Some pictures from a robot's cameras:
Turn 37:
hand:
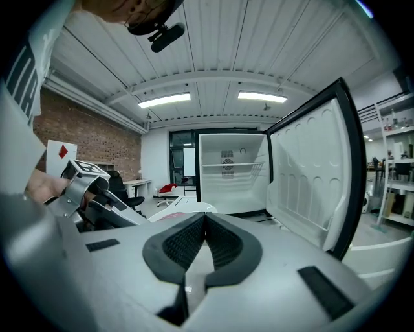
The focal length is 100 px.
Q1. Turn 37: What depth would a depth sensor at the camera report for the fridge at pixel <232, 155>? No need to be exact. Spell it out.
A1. six hundred eighty-five millimetres

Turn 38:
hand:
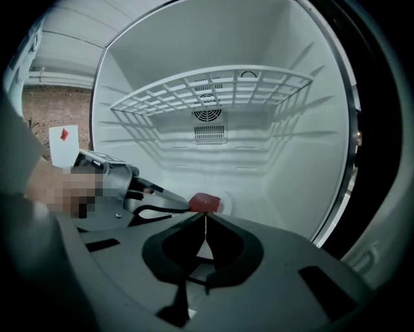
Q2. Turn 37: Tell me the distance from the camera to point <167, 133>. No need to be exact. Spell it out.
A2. three thousand five hundred fifteen millimetres

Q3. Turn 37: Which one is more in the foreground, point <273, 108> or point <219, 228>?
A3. point <219, 228>

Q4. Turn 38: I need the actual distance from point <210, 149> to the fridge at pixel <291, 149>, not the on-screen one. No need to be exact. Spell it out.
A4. two hundred five millimetres

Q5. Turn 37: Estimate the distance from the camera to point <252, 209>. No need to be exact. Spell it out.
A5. four hundred eighty millimetres

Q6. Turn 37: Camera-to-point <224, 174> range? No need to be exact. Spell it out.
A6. six hundred eighty-one millimetres

